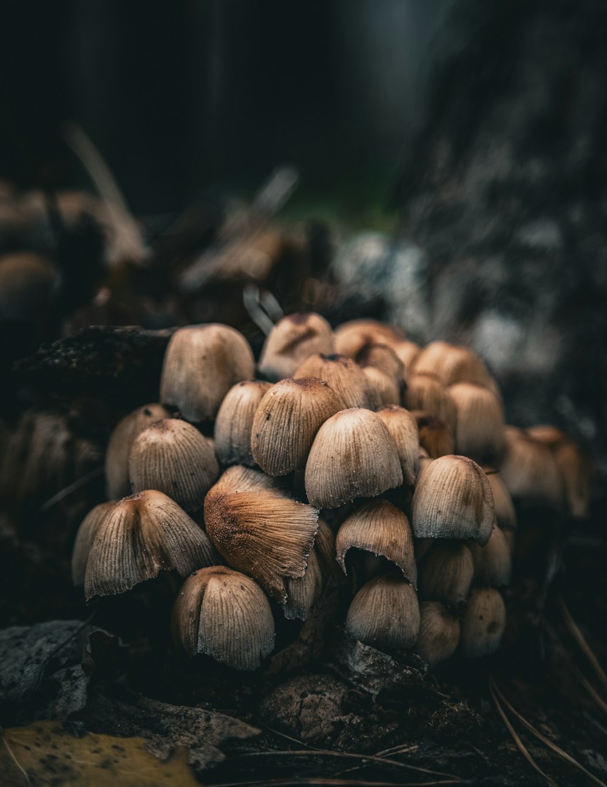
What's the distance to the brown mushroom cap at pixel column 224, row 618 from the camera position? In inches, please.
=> 6.8 in
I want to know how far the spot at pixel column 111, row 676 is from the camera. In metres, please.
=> 0.182 m
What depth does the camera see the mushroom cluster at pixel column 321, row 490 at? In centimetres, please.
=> 18.4 cm
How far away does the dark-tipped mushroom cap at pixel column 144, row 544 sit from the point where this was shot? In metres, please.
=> 0.180 m
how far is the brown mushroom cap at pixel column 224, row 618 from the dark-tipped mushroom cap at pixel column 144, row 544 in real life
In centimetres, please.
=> 2.5 cm
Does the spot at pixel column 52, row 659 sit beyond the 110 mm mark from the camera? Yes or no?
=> yes
